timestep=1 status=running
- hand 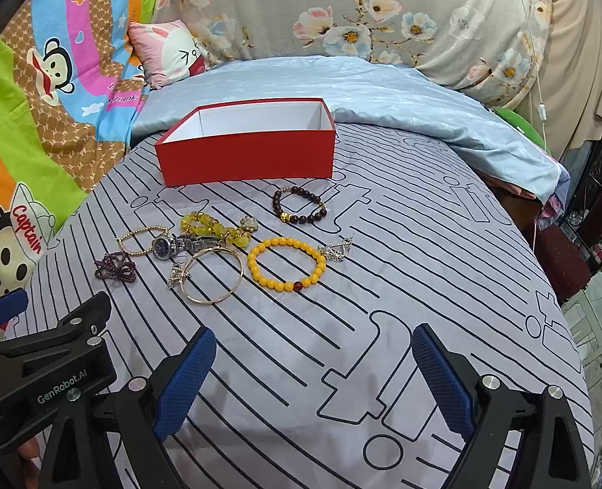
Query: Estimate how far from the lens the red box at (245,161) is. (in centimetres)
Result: 30.1 centimeters.
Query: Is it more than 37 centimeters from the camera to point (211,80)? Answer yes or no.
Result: Yes.
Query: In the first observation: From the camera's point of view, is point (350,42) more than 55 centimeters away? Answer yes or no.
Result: Yes.
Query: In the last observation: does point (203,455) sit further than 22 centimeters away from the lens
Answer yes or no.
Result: No.
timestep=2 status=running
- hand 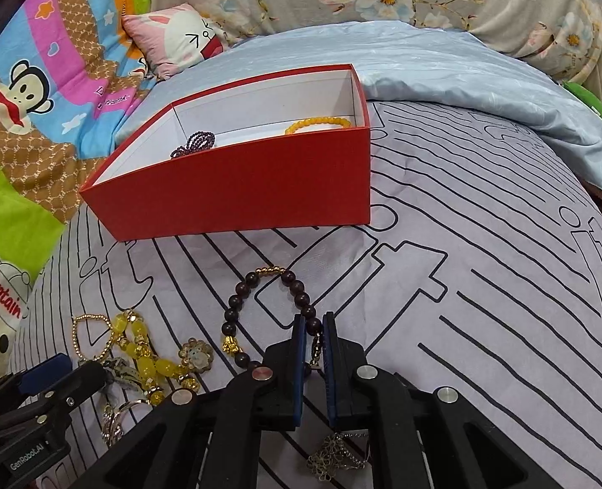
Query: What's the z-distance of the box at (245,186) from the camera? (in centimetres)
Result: 14.4 centimeters.
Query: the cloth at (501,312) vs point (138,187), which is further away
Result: Point (138,187).
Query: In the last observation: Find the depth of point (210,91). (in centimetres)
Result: 25.8 centimeters.
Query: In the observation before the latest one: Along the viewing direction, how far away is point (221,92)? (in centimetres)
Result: 58.1 centimeters.
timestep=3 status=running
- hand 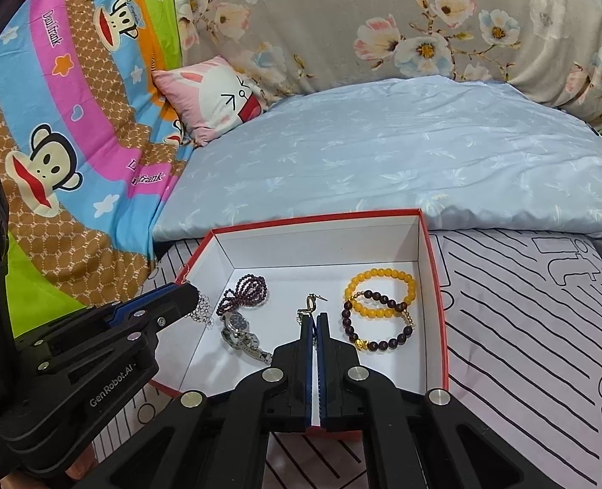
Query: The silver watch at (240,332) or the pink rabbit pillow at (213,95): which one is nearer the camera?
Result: The silver watch.
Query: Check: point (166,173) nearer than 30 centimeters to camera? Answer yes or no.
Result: No.
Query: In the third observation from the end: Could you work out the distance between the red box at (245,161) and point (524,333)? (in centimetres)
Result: 35.4 centimeters.
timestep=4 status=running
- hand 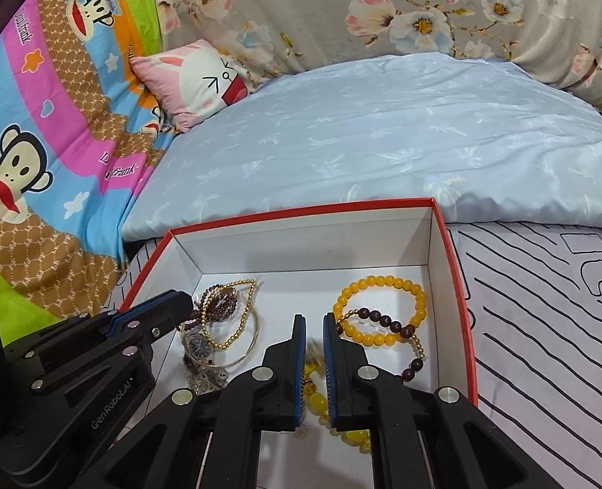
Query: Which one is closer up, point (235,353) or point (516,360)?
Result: Point (516,360).
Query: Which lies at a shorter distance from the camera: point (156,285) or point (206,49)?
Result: Point (156,285).
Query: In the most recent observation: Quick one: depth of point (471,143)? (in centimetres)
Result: 24.1 centimeters.
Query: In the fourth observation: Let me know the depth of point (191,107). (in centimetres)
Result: 67.7 centimeters.
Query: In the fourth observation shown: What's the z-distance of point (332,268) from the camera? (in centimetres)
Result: 21.4 centimeters.
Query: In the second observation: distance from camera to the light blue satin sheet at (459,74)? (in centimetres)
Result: 28.9 centimeters.
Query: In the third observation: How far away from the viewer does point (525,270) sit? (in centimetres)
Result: 19.2 centimeters.
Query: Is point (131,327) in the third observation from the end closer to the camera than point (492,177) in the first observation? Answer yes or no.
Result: Yes.
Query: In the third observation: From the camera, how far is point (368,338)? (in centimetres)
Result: 20.2 centimeters.
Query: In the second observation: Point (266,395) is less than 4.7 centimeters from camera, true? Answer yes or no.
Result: No.
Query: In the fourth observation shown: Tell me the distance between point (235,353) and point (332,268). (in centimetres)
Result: 10.4 centimeters.
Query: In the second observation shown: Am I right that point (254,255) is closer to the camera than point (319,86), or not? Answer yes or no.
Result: Yes.
